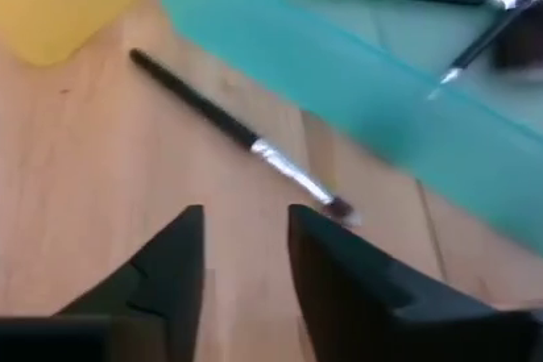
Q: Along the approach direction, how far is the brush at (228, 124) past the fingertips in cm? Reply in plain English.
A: 9.4 centimetres from the fingertips.
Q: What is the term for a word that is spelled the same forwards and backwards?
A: A palindrome.
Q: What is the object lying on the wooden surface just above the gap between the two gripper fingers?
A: It is a slender brush with a black handle and a silver ferrule.
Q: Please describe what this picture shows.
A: The picture shows a wooden surface with a thin black-handled brush, a translucent teal container holding other items, and part of a yellow object, viewed from above a pair of dark gripper fingers.
